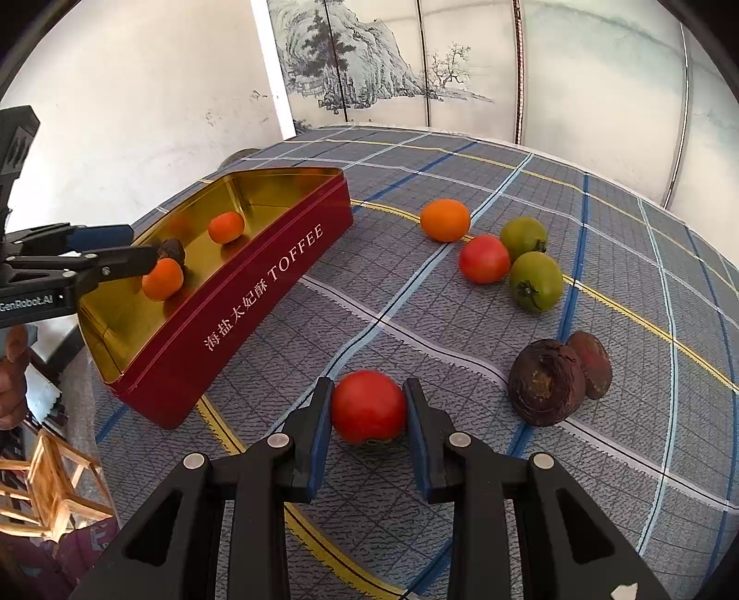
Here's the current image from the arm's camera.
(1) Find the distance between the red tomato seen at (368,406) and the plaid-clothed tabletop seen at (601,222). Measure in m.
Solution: 0.323
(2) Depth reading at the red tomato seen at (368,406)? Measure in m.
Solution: 0.100
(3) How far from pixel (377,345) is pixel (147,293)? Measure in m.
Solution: 0.193
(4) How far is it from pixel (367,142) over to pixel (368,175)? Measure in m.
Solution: 0.186
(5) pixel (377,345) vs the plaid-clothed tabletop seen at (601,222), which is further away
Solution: plaid-clothed tabletop seen at (601,222)
